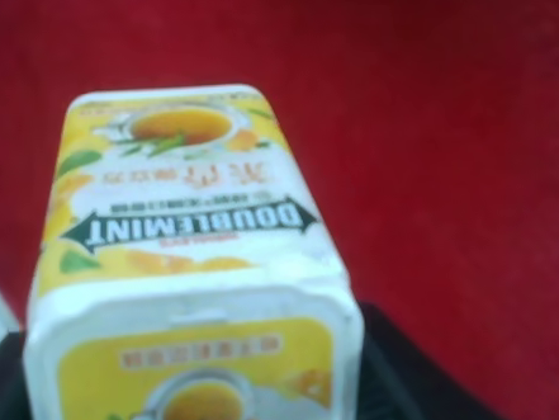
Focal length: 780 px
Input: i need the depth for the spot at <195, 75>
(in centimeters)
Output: Around 36.7 centimetres.
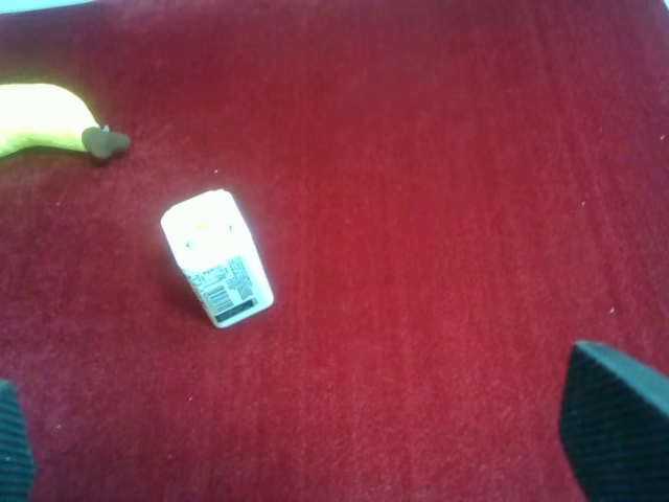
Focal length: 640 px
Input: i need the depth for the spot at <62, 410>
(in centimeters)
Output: Around 38.5 centimetres.
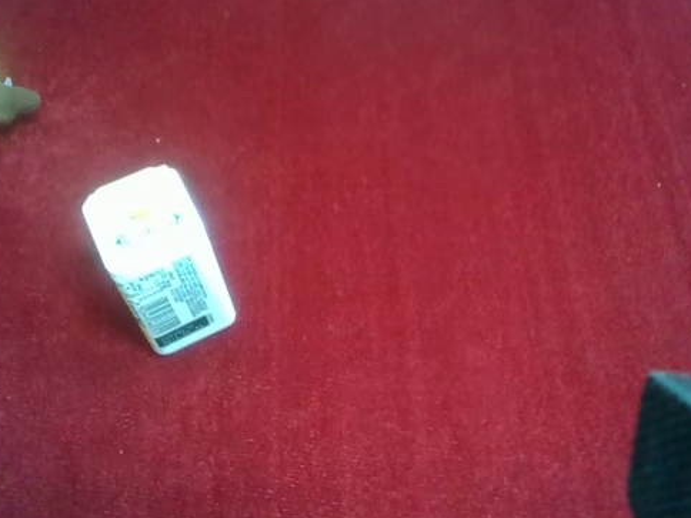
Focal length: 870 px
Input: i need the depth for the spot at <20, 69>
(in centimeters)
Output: Around 51.2 centimetres.
